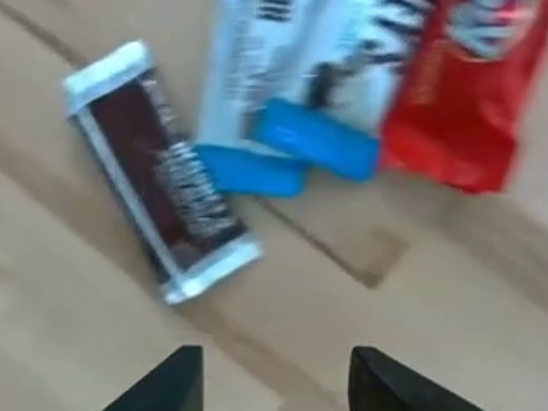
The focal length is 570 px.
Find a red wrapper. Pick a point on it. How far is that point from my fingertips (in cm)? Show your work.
Where the fingertips would meet: at (291, 379), depth ≈ 10.9 cm
Red wrapper: at (451, 128), depth ≈ 14.4 cm
Forward = object depth - fingertip depth = 14.4 - 10.9 = 3.5 cm
Right of the fingertips ≈ 4.5 cm
Down from the fingertips ≈ -5.8 cm
Straight-line distance = sqrt(forward^2 + right^2 + down^2) = sqrt(3.5^2 + 4.5^2 + (-5.8)^2) = 8.1 cm
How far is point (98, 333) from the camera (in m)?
0.190
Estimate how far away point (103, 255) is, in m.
0.186
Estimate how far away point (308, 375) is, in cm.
17.5
